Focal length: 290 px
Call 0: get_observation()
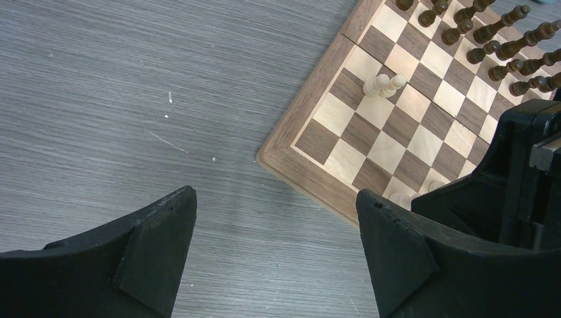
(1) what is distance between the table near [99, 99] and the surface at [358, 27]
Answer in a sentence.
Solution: The Euclidean distance from the table near [99, 99] to the surface at [358, 27] measures 245 mm.
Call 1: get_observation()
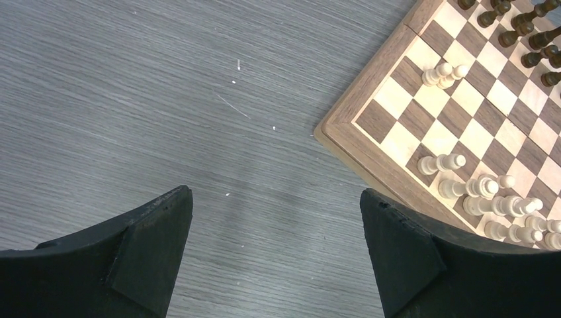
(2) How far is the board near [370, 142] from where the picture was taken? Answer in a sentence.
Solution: The distance from the camera to the board near [370, 142] comes out to 255 mm.
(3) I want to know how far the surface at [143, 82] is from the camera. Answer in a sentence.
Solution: The surface at [143, 82] lies at roughly 245 mm from the camera.
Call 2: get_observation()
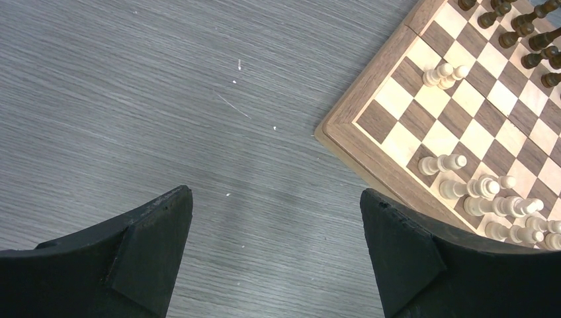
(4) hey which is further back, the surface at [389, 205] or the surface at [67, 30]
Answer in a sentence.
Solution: Between the surface at [389, 205] and the surface at [67, 30], the object deeper in the scene is the surface at [67, 30].
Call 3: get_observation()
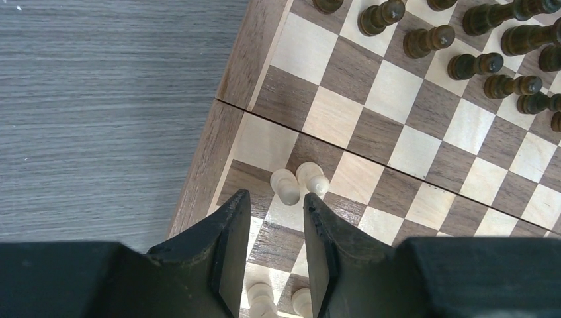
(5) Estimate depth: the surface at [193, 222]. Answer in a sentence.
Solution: The depth of the surface at [193, 222] is 169 mm.
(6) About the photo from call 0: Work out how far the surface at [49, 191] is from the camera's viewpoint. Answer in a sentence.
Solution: The depth at the surface at [49, 191] is 225 mm.
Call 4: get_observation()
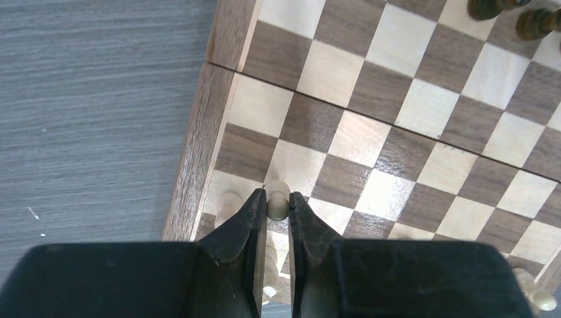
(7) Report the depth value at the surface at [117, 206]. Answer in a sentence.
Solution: From the viewpoint of this photo, the surface at [117, 206] is 203 mm away.
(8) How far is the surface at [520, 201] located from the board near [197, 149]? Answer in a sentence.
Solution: The real-world distance between the surface at [520, 201] and the board near [197, 149] is approximately 213 mm.
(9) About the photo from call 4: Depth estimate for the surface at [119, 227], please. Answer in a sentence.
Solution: Relative to the camera, the surface at [119, 227] sits at a depth of 208 mm.
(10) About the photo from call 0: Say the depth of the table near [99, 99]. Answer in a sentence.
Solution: The table near [99, 99] is at a depth of 241 mm.
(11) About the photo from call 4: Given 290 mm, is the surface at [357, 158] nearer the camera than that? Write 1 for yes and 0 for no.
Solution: 1
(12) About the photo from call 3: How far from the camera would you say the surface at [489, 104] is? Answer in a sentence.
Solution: In camera coordinates, the surface at [489, 104] has a depth of 188 mm.
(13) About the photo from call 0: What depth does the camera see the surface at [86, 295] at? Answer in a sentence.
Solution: The surface at [86, 295] is at a depth of 65 mm.
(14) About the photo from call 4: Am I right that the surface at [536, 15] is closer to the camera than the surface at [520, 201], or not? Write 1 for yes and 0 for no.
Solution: 1
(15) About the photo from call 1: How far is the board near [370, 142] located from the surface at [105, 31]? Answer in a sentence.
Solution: Measured point to point, the board near [370, 142] and the surface at [105, 31] are 251 mm apart.
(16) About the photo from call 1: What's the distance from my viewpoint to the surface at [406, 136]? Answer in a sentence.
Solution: The z-distance from the camera to the surface at [406, 136] is 263 mm.
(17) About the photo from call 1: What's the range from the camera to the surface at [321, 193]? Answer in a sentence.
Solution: The distance from the camera to the surface at [321, 193] comes out to 264 mm.
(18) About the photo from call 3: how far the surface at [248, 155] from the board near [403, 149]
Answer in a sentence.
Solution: From the surface at [248, 155] to the board near [403, 149] it is 99 mm.
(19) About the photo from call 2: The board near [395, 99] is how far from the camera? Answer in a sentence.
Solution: Seen from the camera, the board near [395, 99] lies at a depth of 266 mm.
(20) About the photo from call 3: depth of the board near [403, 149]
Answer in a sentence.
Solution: From where the picture was taken, the board near [403, 149] is about 183 mm away.
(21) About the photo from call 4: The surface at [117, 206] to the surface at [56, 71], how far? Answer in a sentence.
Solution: The actual distance between the surface at [117, 206] and the surface at [56, 71] is close to 94 mm.
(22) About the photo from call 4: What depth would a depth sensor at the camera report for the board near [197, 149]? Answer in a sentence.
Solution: The board near [197, 149] is at a depth of 167 mm.
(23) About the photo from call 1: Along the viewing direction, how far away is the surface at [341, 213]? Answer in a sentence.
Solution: The distance between the lens and the surface at [341, 213] is 266 mm.
